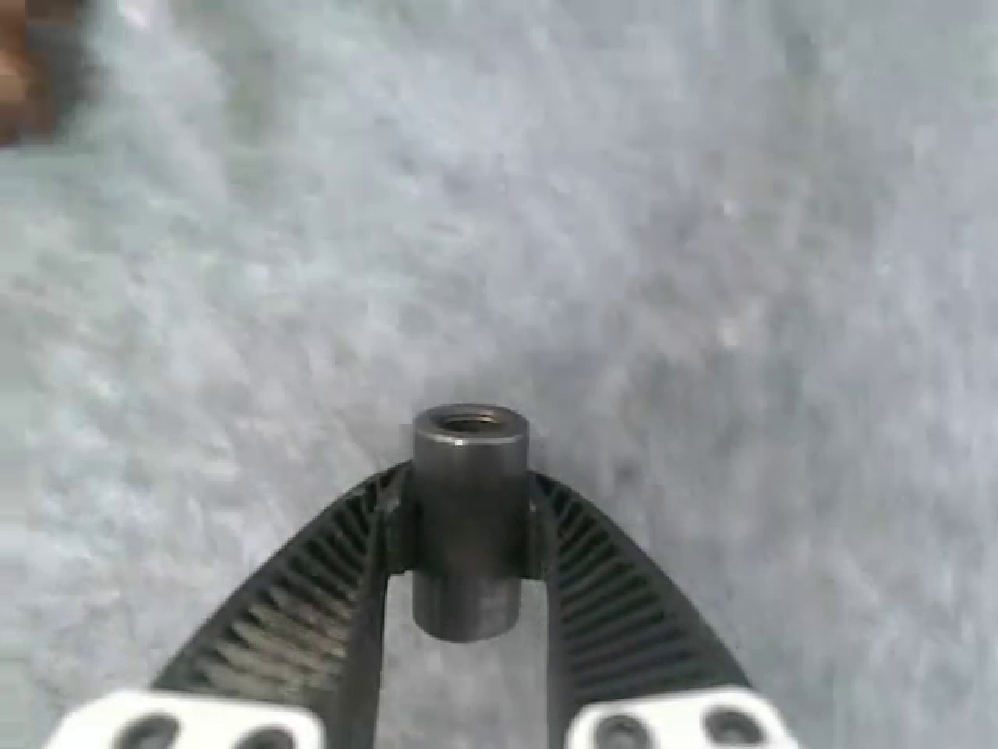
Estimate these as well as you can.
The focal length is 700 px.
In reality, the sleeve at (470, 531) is 1.9 centimeters wide.
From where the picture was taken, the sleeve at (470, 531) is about 11.2 centimeters away.
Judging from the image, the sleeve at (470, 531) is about 3.9 centimeters long.
